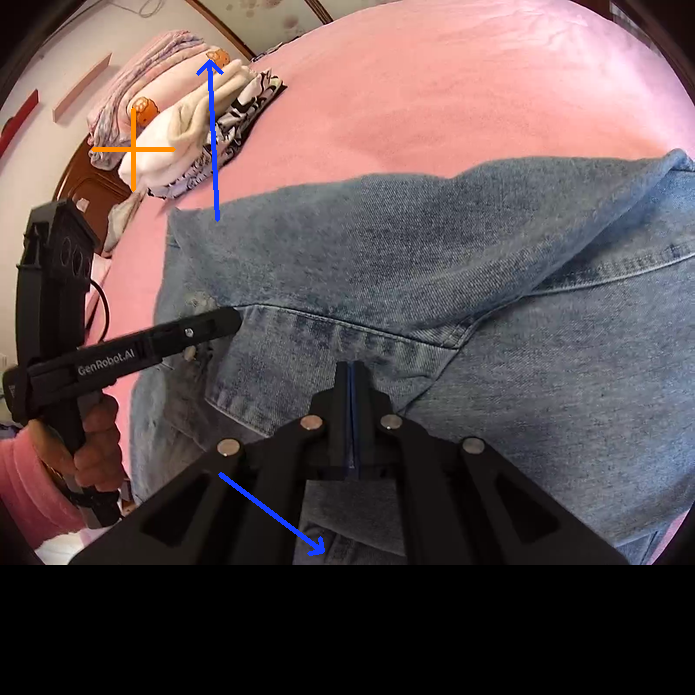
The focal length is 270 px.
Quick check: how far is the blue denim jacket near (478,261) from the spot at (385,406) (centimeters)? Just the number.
7.7
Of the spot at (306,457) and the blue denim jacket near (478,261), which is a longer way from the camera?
blue denim jacket near (478,261)
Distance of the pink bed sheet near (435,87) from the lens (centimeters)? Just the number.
19.8
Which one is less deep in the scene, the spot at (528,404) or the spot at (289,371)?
spot at (528,404)
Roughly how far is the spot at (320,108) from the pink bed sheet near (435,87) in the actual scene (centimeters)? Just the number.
16.3
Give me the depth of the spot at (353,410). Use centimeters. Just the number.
8.7
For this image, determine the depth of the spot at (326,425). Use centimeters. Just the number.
7.9
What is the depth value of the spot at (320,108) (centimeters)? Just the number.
29.3
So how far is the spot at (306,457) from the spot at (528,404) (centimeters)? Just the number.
9.8
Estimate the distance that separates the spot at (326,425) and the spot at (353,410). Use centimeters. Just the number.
1.2
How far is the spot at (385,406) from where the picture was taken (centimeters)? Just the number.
8.8
